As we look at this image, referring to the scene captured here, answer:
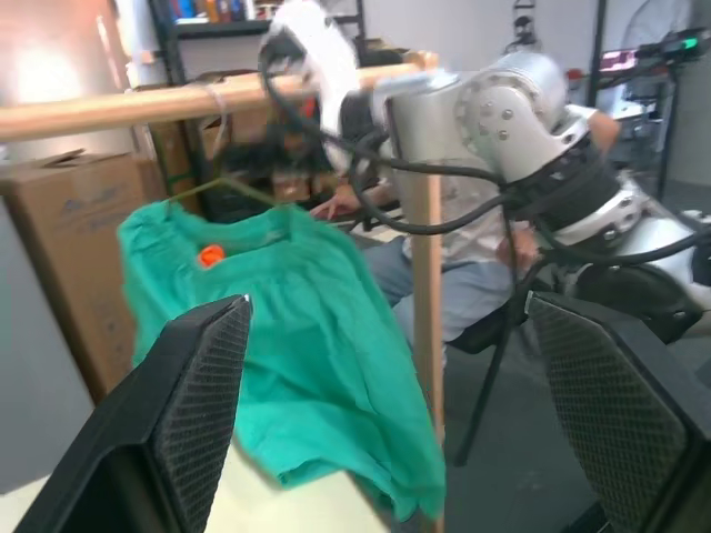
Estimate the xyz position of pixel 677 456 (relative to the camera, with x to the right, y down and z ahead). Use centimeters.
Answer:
(4.5, 2.6, 6.0)

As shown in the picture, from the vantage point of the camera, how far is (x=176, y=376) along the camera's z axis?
66 mm

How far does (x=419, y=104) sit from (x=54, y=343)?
0.90 m

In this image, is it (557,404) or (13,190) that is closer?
(557,404)

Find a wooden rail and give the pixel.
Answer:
[167,102]

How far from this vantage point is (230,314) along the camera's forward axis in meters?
0.09

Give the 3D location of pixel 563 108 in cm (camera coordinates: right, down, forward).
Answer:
(12.0, -9.2, 24.9)

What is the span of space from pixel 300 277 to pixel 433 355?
0.23 metres

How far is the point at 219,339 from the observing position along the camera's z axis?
8.4cm

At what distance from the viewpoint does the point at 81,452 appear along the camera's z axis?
5.7 cm

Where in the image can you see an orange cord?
(208,254)

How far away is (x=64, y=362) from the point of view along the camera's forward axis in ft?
2.84

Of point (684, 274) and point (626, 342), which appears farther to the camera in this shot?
point (684, 274)

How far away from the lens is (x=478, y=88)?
0.25 m

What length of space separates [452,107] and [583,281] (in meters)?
0.14

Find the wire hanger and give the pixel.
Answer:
(219, 180)

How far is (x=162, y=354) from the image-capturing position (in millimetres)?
71

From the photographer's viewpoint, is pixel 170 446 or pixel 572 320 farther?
pixel 572 320

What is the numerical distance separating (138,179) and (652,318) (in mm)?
1002

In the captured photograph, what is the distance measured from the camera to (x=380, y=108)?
29.3 centimetres
